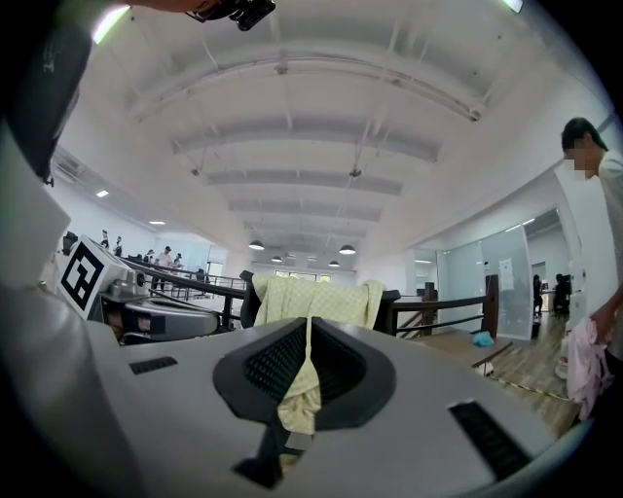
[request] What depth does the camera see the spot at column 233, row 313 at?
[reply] 114.0 cm
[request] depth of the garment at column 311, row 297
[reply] 16.3 cm
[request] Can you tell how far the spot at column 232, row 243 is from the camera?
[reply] 555.2 cm
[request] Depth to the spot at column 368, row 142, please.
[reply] 215.1 cm
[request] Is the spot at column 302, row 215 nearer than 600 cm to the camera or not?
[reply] yes
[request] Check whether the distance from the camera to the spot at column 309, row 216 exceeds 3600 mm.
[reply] yes
